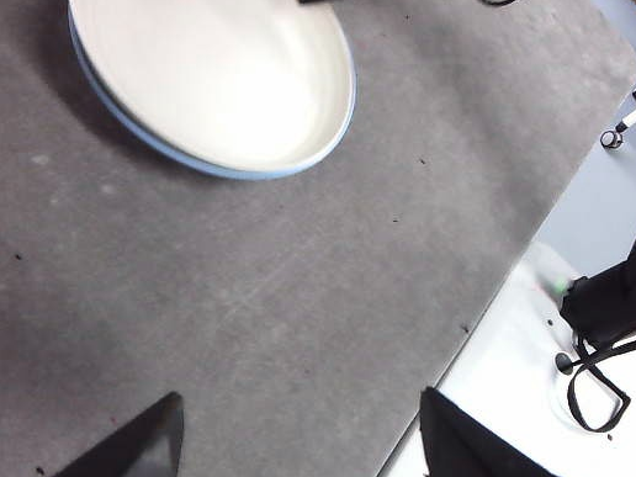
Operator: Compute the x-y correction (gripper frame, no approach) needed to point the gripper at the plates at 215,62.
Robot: 2.7 in to the left; 2.8 in up
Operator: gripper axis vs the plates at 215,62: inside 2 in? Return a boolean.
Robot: False
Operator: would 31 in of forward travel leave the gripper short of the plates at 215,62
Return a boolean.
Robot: False
